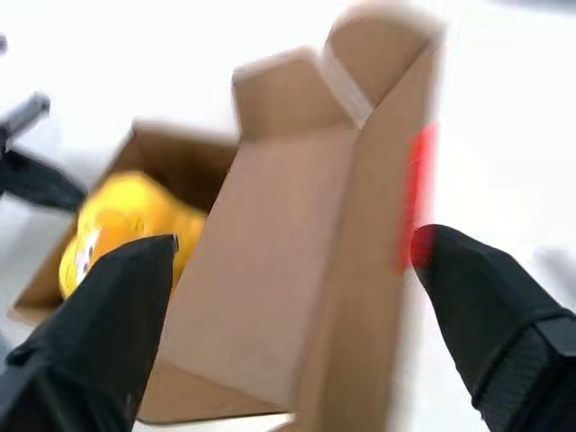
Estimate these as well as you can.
Of the surface at x=109, y=259 and the surface at x=284, y=65, is the latter farther from the camera?
1: Yes 2: No
1
What's the depth of the surface at x=160, y=257 in this frame?
1: 14.7 cm 2: 9.1 cm 3: 5.6 cm
2
what is distance of the surface at x=294, y=186 to the camera
1: 10.0 cm 2: 35.6 cm 3: 18.9 cm
3
distance from the surface at x=514, y=337 to the surface at x=160, y=257?
1: 7.8 cm 2: 1.2 cm 3: 2.3 cm 4: 4.2 cm
1
Looking at this photo, what's the depth of the surface at x=298, y=184?
1: 18.9 cm 2: 4.2 cm 3: 8.9 cm
1
How far off is the surface at x=400, y=239 from whoever took this picture?
1: 38.2 cm 2: 19.9 cm 3: 10.3 cm
3
Along the viewing direction, how far away is the surface at x=514, y=337?
1: 10.8 cm 2: 6.2 cm
2
